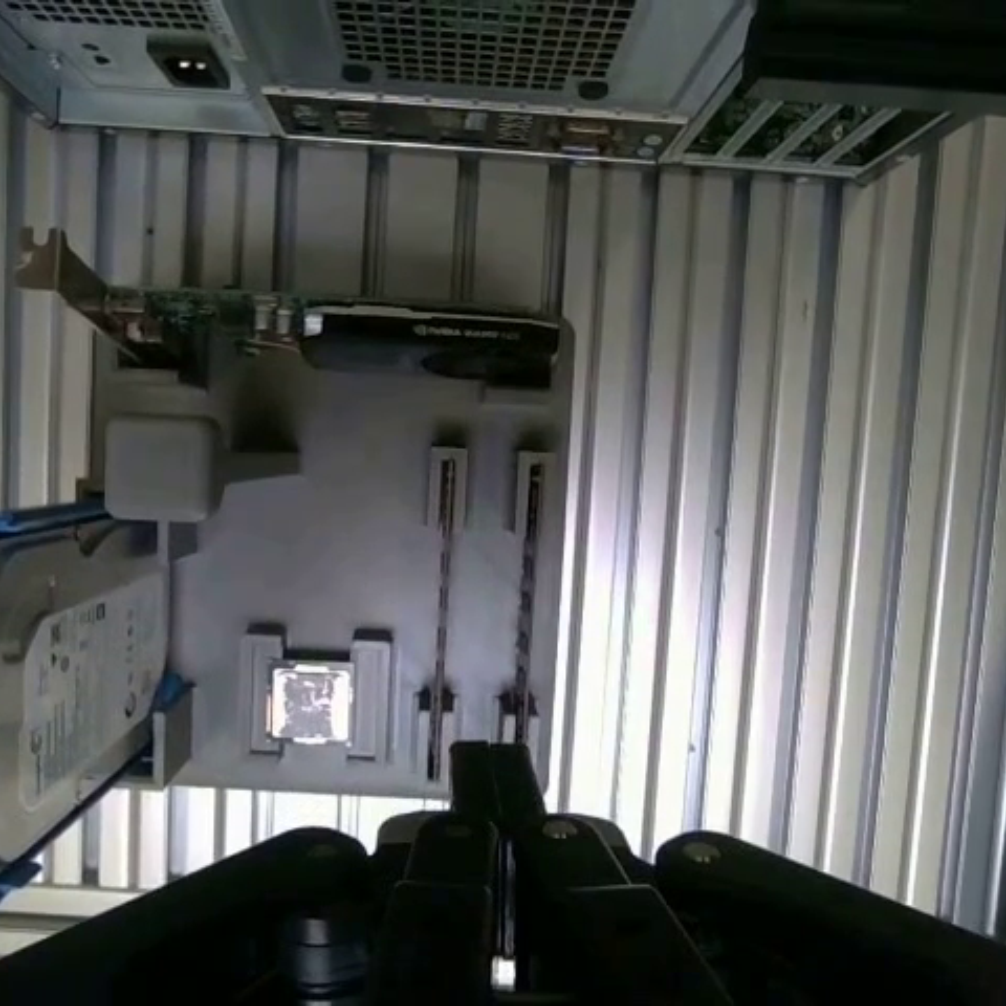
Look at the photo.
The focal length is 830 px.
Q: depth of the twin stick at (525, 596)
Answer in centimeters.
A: 36.1 cm
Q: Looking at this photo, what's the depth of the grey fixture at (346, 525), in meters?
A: 0.358 m
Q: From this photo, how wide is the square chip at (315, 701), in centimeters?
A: 3.5 cm
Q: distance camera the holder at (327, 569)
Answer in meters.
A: 0.360 m
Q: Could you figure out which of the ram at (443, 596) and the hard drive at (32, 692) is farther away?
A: the ram
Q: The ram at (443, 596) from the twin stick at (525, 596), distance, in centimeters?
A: 3.6 cm
